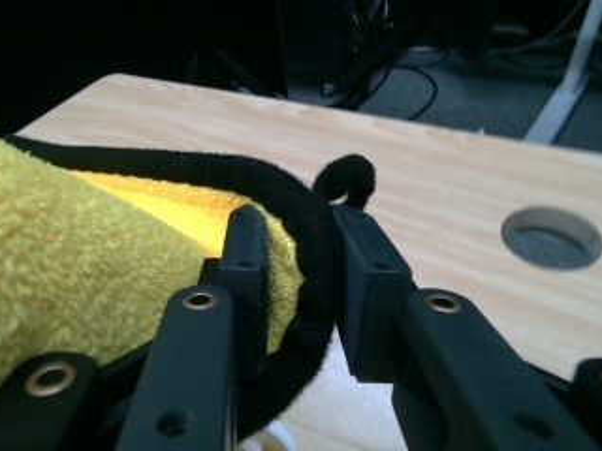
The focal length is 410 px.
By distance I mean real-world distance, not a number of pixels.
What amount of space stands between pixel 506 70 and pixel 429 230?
1.559 meters

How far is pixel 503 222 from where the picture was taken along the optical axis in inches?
10.20

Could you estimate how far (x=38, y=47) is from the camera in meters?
0.960

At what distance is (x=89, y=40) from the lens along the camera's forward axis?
1070 millimetres

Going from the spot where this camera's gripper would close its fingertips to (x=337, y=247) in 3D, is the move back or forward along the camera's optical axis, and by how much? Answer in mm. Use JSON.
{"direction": "back", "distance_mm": 22}

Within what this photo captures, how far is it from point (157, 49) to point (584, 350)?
137.8 centimetres

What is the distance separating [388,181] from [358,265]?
232 mm

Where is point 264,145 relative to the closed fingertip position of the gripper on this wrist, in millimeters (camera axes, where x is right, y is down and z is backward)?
(-31, -77, -247)

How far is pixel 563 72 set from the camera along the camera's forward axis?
1.477 m

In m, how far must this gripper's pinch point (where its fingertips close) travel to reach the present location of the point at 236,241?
0.032

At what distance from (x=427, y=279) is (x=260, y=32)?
1.422 m

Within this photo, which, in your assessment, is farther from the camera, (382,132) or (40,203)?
(382,132)

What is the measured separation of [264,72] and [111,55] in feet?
1.874

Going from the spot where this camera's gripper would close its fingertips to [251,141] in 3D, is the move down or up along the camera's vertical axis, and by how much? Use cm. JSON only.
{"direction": "up", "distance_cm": 8.2}

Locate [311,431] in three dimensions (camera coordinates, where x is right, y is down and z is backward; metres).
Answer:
(0.005, 0.096, -0.192)

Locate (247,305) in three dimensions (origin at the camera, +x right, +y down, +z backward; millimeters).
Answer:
(-10, 14, -73)

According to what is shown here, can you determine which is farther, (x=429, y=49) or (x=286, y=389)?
(x=429, y=49)

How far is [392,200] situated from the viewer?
287 mm

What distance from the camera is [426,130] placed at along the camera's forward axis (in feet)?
1.102

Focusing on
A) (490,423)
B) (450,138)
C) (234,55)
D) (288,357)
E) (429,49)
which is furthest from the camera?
(429,49)

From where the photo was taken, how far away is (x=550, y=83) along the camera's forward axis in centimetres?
144.5

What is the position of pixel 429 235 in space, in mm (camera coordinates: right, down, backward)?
(79, 6, -261)

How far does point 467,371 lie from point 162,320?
4.3 centimetres

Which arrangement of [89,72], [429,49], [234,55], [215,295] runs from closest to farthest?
1. [215,295]
2. [89,72]
3. [234,55]
4. [429,49]

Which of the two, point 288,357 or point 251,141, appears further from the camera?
point 251,141

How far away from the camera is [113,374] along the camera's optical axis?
6.0 cm

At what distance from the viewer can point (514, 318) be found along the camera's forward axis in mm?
216
